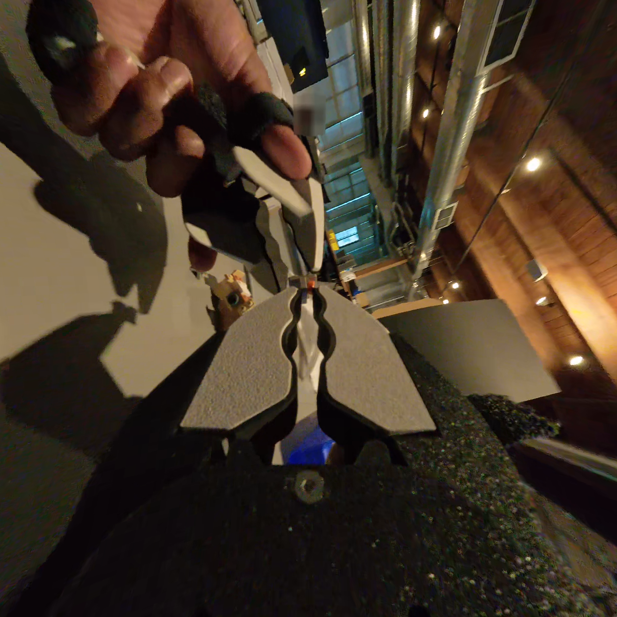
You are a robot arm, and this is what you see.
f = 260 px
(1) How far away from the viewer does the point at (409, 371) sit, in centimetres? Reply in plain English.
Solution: That's 8.0 centimetres.
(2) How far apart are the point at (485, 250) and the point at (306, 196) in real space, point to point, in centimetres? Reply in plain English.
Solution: I get 542.6 centimetres.
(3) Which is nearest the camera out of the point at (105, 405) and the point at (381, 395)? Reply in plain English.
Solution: That's the point at (381, 395).
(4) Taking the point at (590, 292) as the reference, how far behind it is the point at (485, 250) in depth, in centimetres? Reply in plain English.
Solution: 162.1 centimetres more distance.
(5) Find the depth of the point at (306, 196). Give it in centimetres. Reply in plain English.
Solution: Roughly 15.1 centimetres from the viewpoint.
